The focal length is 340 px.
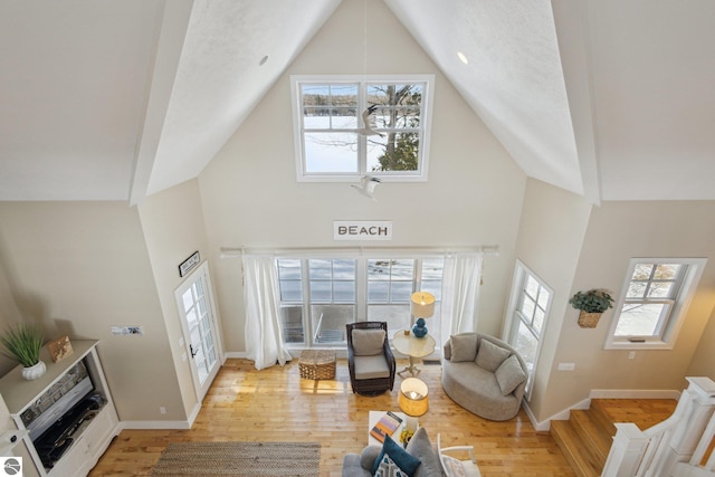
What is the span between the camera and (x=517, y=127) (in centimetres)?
390

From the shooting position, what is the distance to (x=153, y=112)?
2660mm

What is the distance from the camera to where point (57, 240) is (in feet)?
12.5

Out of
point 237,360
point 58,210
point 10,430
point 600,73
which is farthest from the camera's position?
point 237,360

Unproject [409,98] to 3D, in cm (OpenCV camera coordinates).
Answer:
(76, -205, 500)

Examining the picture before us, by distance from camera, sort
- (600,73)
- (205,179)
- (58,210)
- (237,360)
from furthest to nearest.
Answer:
1. (237,360)
2. (205,179)
3. (58,210)
4. (600,73)

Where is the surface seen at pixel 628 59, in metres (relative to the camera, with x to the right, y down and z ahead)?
(1.79, -1.18, 2.25)

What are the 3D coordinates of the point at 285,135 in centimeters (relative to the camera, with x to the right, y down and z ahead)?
(-106, -151, 500)

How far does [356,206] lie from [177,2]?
3.63 meters

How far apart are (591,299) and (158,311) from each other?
515cm

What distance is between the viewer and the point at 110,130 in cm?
282

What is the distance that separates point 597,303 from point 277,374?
482cm

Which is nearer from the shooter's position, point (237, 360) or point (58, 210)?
point (58, 210)

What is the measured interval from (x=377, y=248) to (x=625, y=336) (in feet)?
11.5

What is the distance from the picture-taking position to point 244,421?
194 inches

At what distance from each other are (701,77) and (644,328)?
3.34 metres

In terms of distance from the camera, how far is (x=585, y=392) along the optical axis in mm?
4582

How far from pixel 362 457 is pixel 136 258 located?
342 cm

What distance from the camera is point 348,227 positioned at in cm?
544

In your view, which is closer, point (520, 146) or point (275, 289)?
point (520, 146)

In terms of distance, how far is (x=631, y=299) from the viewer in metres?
4.23

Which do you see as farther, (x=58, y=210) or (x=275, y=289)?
(x=275, y=289)

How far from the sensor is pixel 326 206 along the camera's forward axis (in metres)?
5.35
